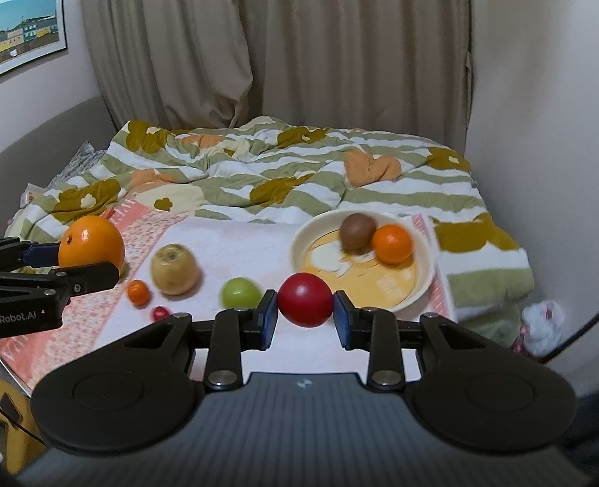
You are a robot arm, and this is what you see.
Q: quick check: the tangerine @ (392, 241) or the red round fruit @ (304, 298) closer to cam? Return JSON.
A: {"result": "red round fruit"}
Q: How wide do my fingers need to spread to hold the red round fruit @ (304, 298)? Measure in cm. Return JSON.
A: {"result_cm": 2.9}
